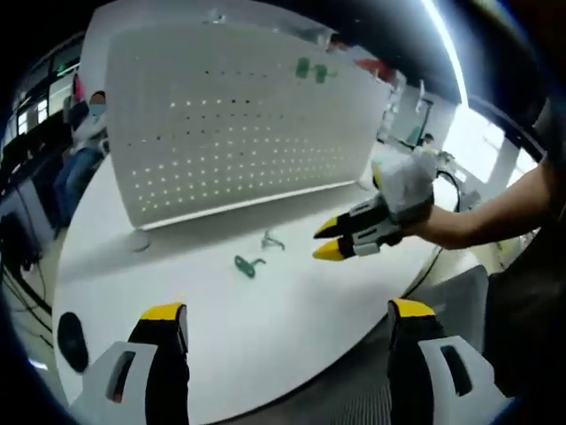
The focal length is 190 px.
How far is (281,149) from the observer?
38.7cm

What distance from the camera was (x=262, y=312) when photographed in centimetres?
24.0

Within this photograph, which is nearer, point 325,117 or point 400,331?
point 400,331

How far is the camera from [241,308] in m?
0.239

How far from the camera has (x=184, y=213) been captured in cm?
34.4

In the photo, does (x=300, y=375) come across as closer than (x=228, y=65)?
Yes

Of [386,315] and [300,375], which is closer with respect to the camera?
[300,375]

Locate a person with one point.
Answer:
(84,150)

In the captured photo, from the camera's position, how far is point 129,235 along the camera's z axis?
28.1 centimetres

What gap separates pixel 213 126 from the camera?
0.898 feet

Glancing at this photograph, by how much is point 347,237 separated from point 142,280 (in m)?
0.321

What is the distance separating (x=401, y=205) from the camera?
6.98 inches

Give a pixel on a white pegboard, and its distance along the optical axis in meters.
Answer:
(239,133), 0.309 meters

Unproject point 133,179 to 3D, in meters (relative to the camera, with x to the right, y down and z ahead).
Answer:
(-0.257, -0.063, 0.237)

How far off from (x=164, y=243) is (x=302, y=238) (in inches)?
10.64

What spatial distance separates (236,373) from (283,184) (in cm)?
40.0

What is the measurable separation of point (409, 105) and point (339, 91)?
16.919 ft

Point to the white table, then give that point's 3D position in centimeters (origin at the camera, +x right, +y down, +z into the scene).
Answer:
(265, 328), at (-2.7, 15.1, 22.2)

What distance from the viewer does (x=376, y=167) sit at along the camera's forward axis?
0.642 feet

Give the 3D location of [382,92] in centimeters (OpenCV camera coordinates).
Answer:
(30.2, -38.6, 43.3)
